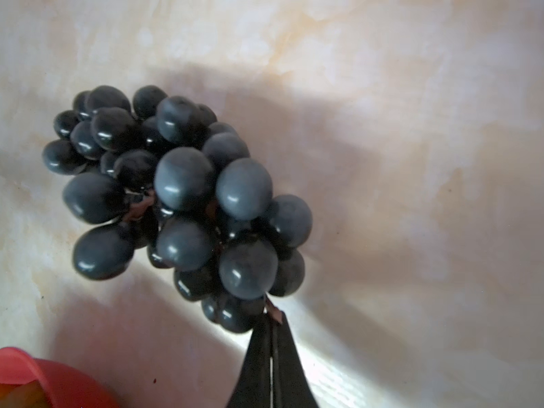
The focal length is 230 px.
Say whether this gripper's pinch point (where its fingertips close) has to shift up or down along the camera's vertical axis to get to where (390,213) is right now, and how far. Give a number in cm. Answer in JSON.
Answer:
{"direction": "up", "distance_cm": 4.4}

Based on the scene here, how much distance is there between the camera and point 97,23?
0.589 feet

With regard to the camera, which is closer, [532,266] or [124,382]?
[532,266]

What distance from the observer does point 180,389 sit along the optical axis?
0.14 m

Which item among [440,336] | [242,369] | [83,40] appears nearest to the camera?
[242,369]

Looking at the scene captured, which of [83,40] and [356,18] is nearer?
[356,18]

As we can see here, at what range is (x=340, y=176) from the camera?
0.10 metres

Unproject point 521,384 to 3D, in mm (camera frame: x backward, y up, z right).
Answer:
(-80, -57, 86)

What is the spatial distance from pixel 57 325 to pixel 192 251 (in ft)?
0.67

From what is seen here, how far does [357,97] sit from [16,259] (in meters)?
0.32

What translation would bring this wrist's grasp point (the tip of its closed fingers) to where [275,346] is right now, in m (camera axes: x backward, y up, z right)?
(0.021, 0.005, 0.001)

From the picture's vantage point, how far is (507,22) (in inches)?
3.23

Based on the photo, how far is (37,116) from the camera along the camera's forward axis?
0.21m

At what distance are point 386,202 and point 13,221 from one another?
0.33m

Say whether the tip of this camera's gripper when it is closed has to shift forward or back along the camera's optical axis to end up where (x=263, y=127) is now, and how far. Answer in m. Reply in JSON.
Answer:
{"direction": "forward", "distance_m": 0.023}

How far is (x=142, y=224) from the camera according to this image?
94mm

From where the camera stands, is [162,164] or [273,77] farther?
[273,77]

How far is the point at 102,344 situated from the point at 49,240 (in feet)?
0.33

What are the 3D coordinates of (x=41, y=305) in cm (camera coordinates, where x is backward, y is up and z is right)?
(-20.0, -8.2, -19.9)

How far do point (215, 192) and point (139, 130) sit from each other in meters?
0.05

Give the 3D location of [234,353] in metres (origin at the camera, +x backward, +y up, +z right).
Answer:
(-0.124, -0.074, -0.020)

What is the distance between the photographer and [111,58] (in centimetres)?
17.2

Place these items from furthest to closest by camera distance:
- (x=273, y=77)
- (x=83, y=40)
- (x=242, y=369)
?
(x=83, y=40) > (x=273, y=77) > (x=242, y=369)

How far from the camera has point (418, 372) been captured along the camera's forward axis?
0.09 m

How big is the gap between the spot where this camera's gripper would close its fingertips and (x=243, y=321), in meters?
0.02

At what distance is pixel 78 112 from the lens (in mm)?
122

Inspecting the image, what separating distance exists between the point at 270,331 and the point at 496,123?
0.357 feet
